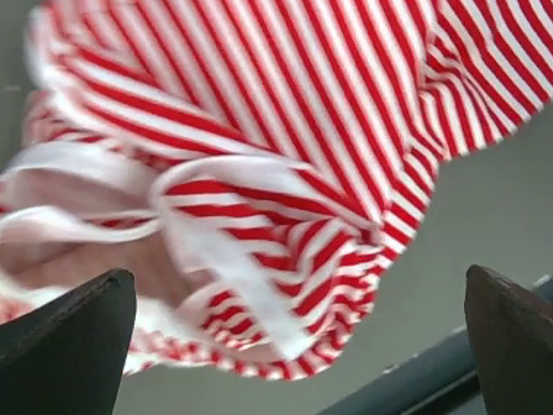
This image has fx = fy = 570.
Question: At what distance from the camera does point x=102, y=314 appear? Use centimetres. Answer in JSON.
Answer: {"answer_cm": 12.8}

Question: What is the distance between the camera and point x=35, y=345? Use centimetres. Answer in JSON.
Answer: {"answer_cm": 9.6}

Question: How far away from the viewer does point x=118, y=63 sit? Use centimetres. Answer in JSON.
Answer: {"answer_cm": 19.9}

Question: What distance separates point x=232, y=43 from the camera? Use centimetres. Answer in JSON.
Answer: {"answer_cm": 20.3}

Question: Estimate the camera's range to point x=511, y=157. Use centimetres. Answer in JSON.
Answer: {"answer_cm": 30.8}

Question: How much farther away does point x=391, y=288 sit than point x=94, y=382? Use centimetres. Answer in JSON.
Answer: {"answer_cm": 18.1}

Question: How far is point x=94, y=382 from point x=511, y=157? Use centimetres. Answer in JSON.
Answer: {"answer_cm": 25.9}

